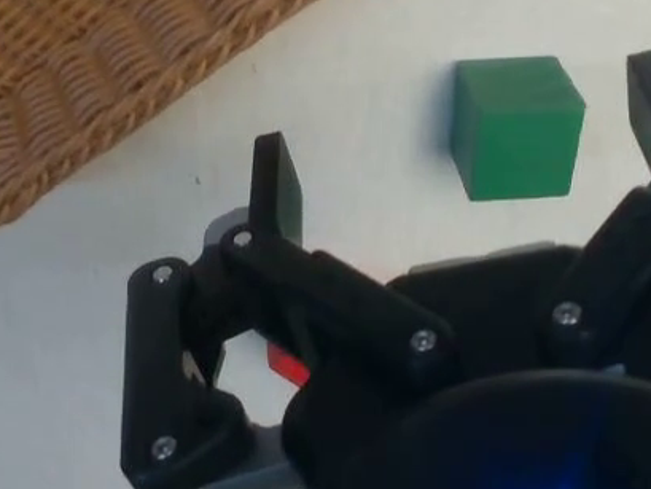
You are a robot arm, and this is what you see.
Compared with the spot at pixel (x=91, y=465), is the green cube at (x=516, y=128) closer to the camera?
yep
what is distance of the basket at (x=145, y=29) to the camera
That's 0.402 m.
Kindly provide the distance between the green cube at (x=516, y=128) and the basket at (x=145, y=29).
Around 0.166 m.
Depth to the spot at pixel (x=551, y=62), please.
It's roughly 0.459 m from the lens.
